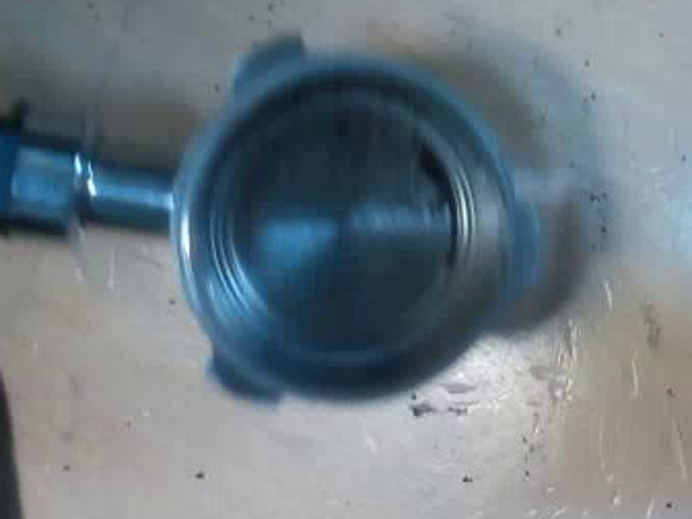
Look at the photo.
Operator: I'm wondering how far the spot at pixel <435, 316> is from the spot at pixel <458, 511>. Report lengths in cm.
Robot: 4.5 cm.
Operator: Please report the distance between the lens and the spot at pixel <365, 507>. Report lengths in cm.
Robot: 26.1 cm.
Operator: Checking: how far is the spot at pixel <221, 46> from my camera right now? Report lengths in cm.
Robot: 26.8 cm.
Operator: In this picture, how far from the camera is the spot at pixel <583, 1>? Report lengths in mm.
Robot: 236 mm.
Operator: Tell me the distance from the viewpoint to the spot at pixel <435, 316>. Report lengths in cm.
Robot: 23.2 cm.
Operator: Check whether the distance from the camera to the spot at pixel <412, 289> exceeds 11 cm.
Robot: Yes.
